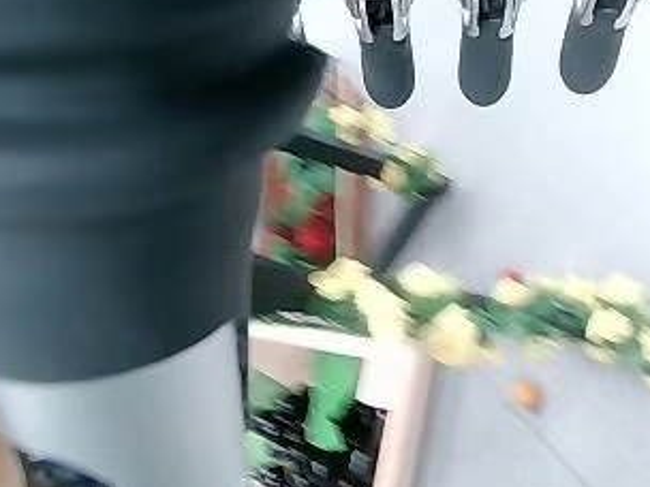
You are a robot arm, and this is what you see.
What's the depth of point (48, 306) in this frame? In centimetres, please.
Maybe 6.7 cm.
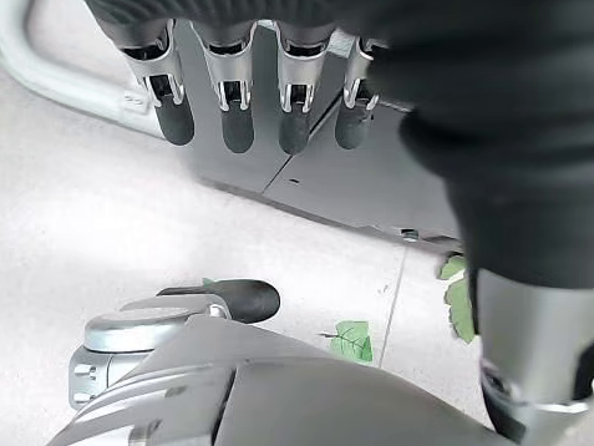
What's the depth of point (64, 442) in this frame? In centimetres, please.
Maybe 12.0 cm.
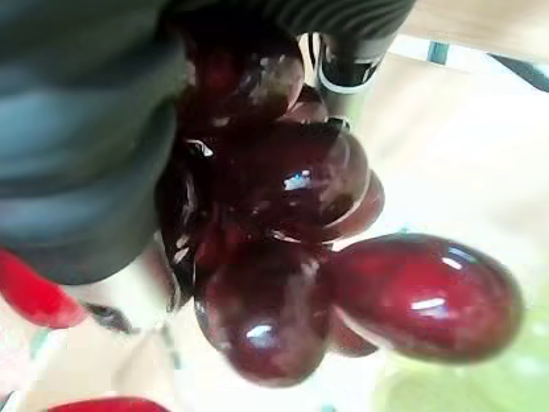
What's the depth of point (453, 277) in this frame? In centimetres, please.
Maybe 7.8 cm.
